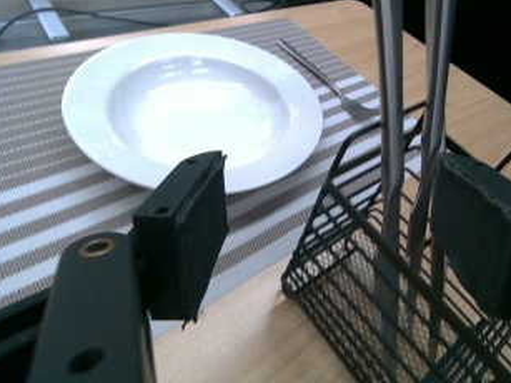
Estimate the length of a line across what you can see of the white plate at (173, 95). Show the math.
Actual size ≈ 20.6 cm
Opposite edges: (62, 103), (321, 119)
Size in the image = √((321 − 62)² + (119 − 103)²) = 259 px
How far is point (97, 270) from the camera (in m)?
0.064
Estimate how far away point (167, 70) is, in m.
0.348
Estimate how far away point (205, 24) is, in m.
0.461
